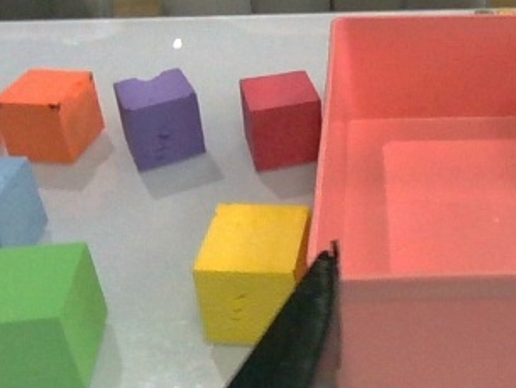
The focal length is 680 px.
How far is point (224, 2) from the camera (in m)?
1.002
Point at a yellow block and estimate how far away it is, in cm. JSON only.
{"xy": [251, 256], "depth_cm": 39.1}
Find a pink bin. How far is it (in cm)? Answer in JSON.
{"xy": [488, 138], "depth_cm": 61.5}
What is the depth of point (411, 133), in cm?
62.6
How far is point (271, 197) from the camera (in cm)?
54.9
